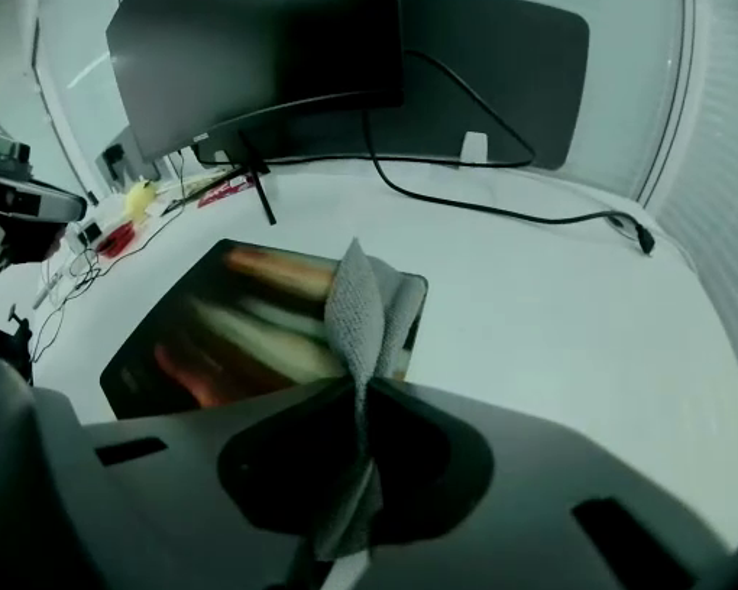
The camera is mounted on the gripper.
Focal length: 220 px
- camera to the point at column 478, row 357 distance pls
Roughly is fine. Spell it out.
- one hundred twenty-four millimetres
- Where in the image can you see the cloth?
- column 358, row 308
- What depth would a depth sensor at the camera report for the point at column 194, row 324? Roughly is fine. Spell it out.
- one hundred fifty-two millimetres
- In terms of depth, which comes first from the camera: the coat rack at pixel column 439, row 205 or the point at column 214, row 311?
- not in view
